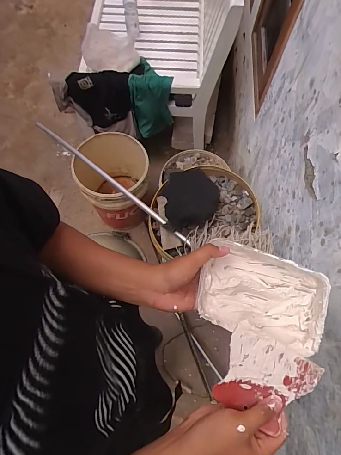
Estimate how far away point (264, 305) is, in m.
0.38
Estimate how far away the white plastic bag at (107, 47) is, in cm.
135.5
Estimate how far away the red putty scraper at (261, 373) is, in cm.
39.0
